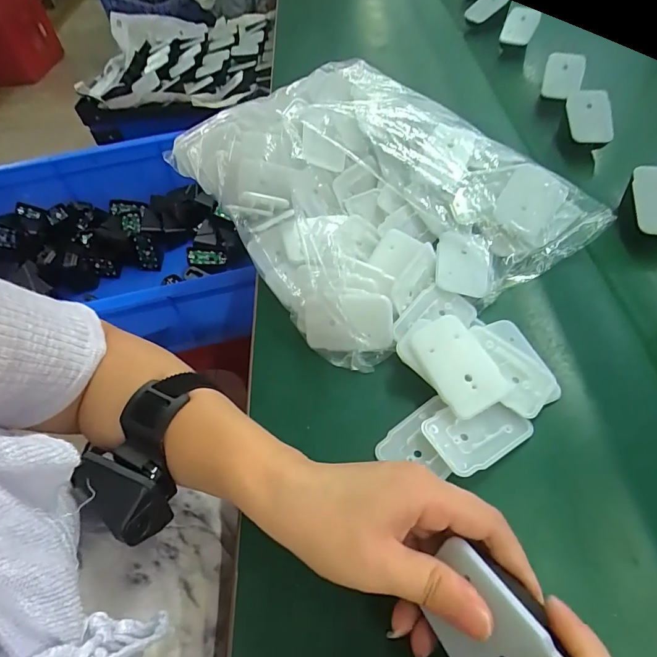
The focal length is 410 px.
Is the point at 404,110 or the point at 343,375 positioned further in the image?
the point at 404,110

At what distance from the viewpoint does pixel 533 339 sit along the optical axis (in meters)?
0.32

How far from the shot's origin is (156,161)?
2.340ft

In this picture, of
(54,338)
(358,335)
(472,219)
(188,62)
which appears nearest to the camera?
(54,338)

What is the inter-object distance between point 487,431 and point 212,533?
218mm

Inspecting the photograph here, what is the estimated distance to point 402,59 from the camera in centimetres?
55.4

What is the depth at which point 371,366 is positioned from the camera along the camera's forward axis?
31.6cm

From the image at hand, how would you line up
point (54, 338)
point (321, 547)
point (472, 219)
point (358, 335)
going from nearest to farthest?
point (321, 547) < point (54, 338) < point (358, 335) < point (472, 219)

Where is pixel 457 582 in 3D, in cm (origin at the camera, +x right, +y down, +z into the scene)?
(5.7, 11.1, 18.0)

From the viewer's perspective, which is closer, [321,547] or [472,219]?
[321,547]

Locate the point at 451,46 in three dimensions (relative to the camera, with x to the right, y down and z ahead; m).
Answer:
(0.174, -0.400, 0.580)

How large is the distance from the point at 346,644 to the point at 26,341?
0.24 m

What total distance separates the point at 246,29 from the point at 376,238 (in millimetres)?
839

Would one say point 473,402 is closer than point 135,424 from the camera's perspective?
No

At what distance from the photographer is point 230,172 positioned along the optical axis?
39.7cm

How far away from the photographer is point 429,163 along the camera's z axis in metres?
0.36

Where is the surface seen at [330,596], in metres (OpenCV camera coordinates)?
(0.001, 0.155, 0.238)

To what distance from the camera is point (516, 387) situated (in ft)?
0.93

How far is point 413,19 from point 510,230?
1.039 ft

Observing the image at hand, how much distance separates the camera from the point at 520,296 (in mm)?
336

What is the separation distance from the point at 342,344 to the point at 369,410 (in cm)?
5.5

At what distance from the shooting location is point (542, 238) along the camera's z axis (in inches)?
13.59

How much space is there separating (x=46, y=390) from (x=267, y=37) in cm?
88.8
